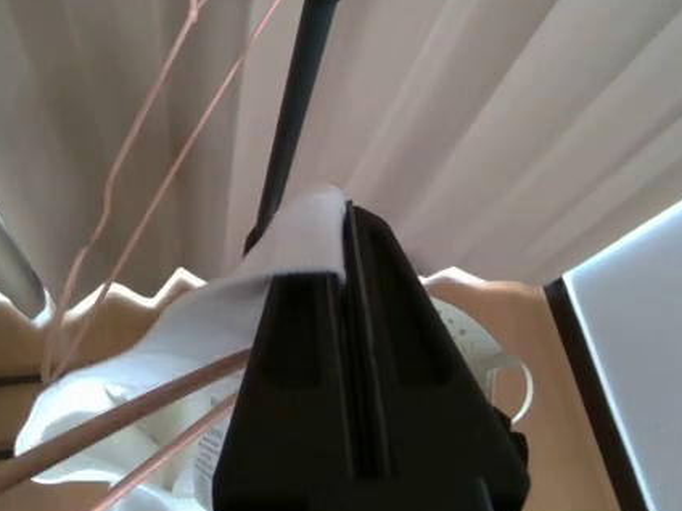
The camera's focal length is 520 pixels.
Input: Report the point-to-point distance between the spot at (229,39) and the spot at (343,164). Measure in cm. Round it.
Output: 33cm
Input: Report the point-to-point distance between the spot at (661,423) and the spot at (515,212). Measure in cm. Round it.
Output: 65cm
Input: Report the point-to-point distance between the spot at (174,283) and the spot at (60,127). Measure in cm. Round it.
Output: 64cm
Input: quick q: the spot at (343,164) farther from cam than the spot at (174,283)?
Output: no
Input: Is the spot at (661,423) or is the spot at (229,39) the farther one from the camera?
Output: The spot at (661,423) is farther.
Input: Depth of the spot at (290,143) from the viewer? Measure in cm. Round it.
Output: It's 40cm away.
